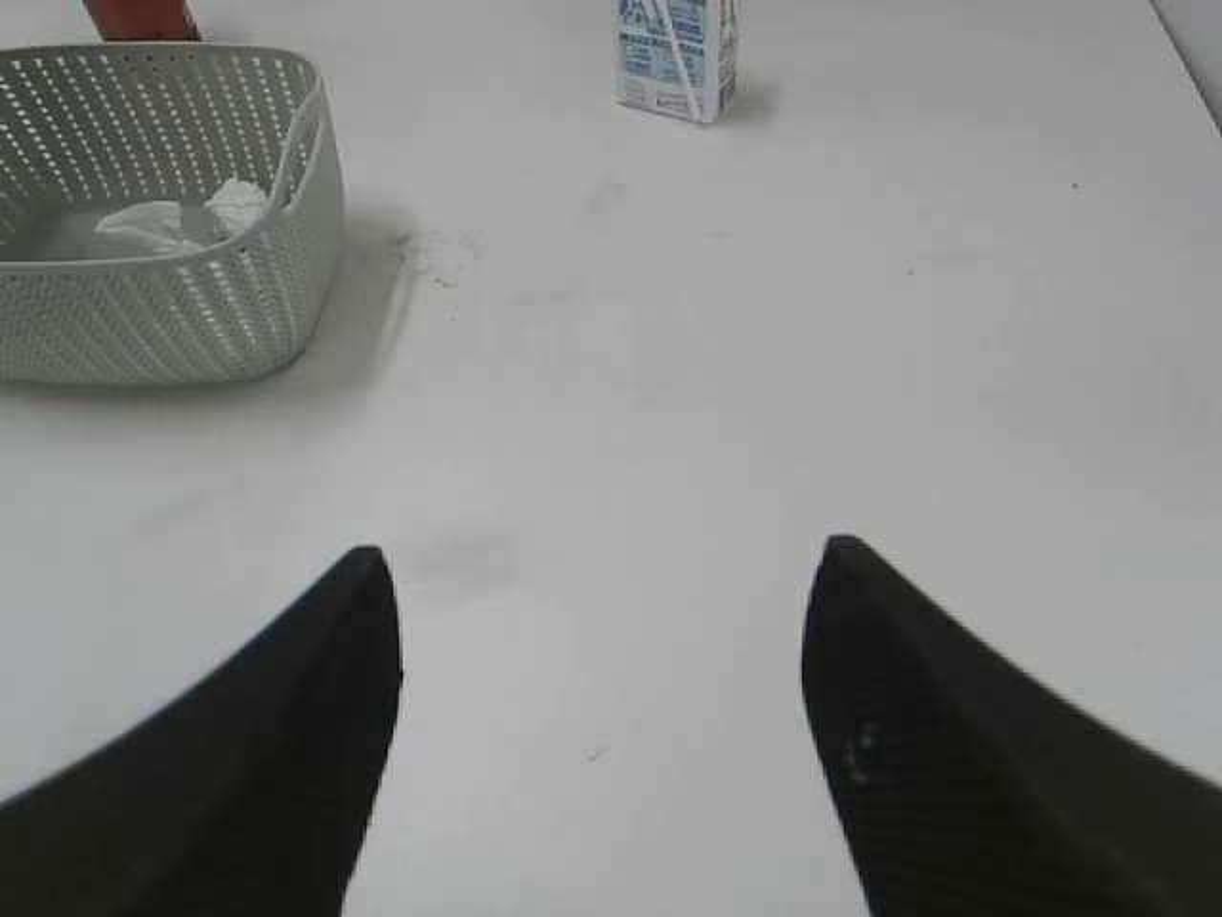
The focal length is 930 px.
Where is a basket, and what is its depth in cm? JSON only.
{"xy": [174, 314], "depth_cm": 39.1}
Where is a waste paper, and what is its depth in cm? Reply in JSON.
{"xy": [237, 203], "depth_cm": 50.5}
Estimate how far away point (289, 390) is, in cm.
44.8
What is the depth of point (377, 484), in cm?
41.3
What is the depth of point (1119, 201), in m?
0.494
